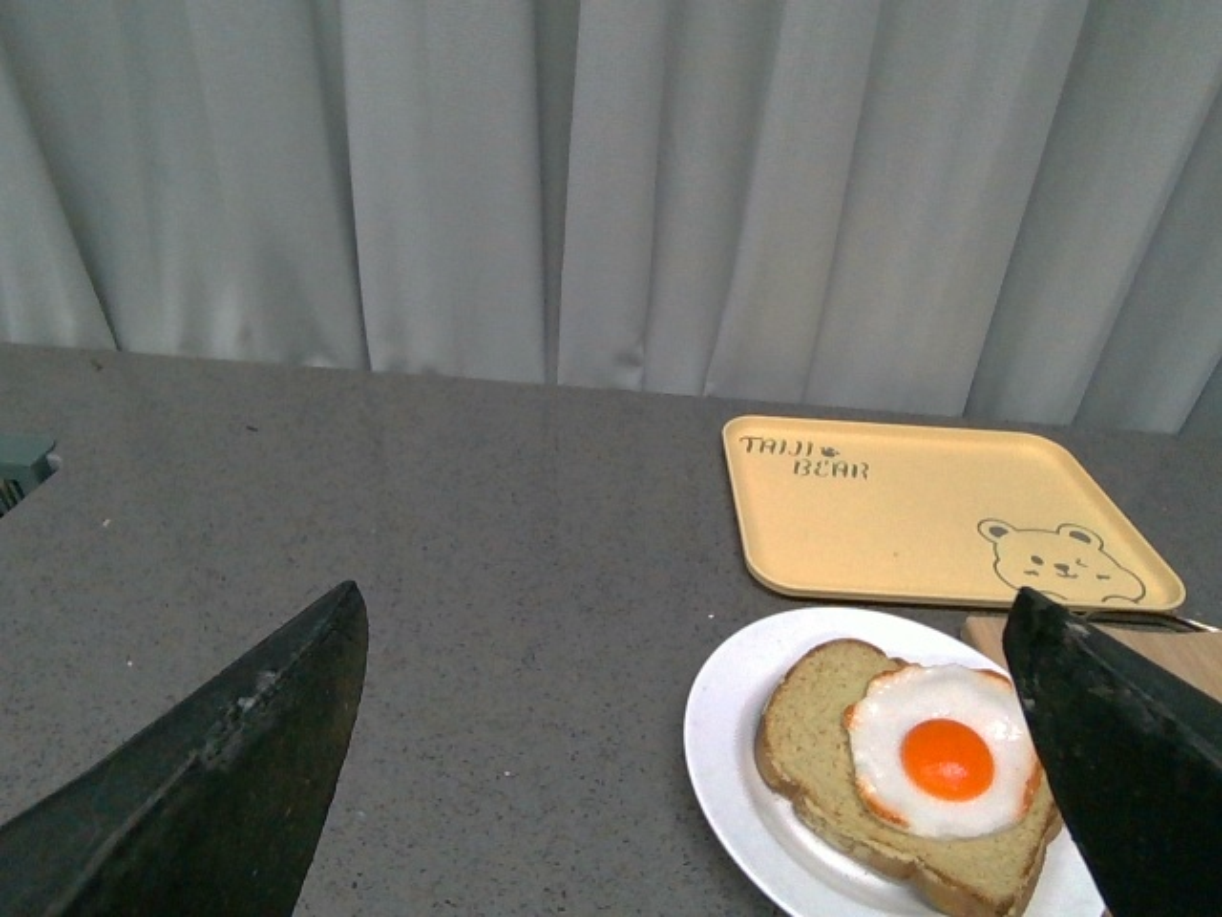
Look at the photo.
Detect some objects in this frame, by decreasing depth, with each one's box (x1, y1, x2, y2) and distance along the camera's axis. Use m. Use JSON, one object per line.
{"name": "gray curtain", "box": [0, 0, 1222, 436], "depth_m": 0.630}
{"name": "yellow bear tray", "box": [724, 416, 1186, 613], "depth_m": 0.602}
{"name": "brown wooden board", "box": [962, 615, 1222, 701], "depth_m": 0.475}
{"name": "bread slice", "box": [756, 638, 1062, 917], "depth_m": 0.360}
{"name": "white plate", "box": [684, 608, 1104, 917], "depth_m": 0.347}
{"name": "fried egg", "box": [844, 665, 1041, 839], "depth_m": 0.339}

